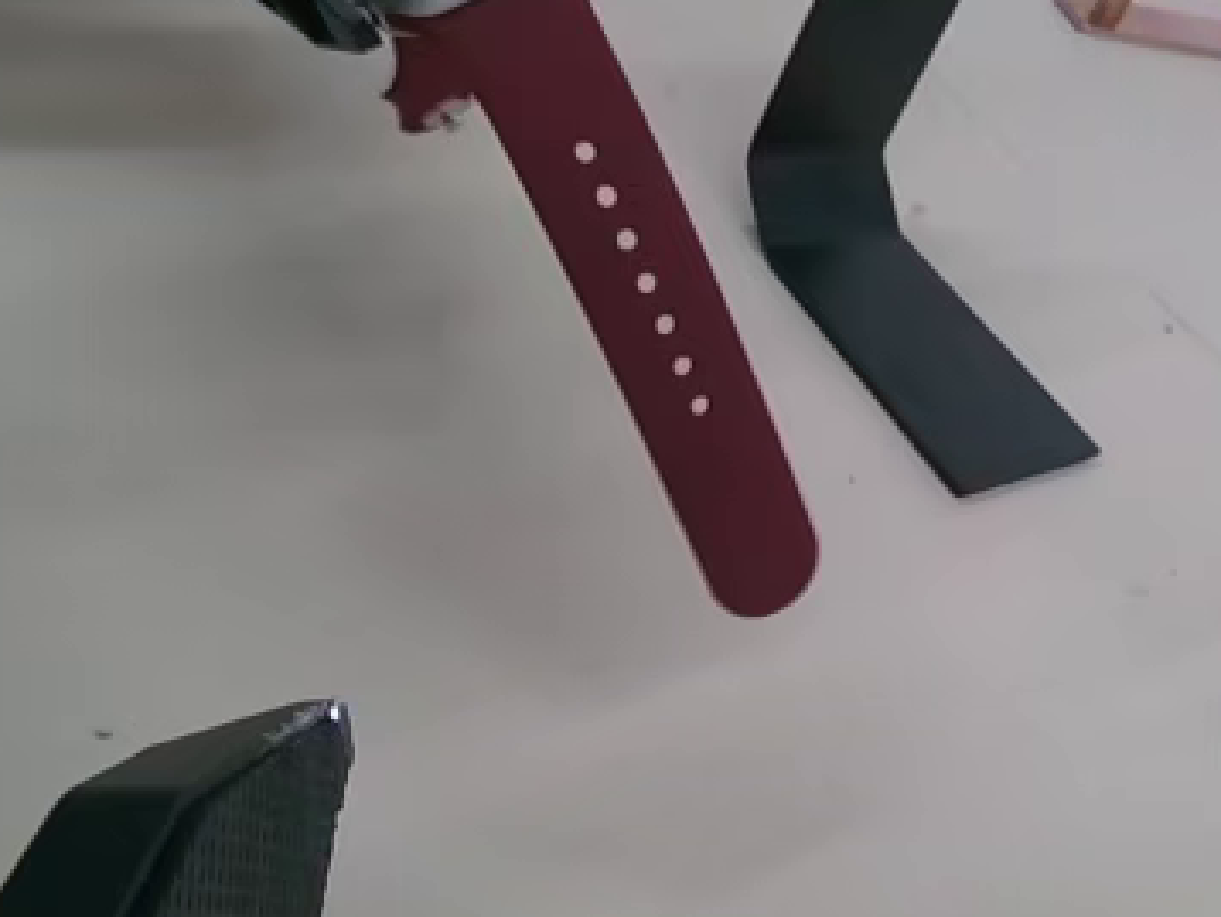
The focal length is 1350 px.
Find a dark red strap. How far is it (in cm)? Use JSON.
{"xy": [526, 46], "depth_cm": 18.0}
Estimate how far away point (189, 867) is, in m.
0.07
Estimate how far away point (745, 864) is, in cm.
23.7
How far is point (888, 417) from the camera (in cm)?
33.6
